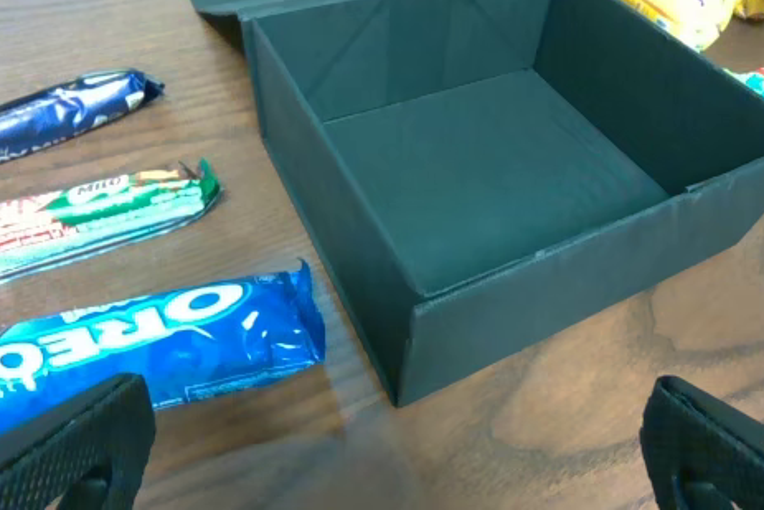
(1) Compute the lateral displacement of the dark-blue glossy plastic snack packet @ x=32, y=122 from the center of the fingertips. A rough figure will do.
Solution: left: 0.20 m
(2) Compute the lateral displacement of the green packet @ x=20, y=236 from the center of the fingertips. A rough figure will do.
Solution: left: 0.17 m
(3) Compute the lateral displacement of the Oreo packet @ x=215, y=337 from the center of the fingertips. A rough figure will do.
Solution: left: 0.07 m
(4) Still short of the Oreo packet @ x=215, y=337 after the jaws advance 0.11 m straight ahead? Answer yes or no.
Solution: no
(5) What advance is still needed to bring the fingertips level with the green packet @ x=20, y=236? A rough figure will do.
Solution: 0.14 m
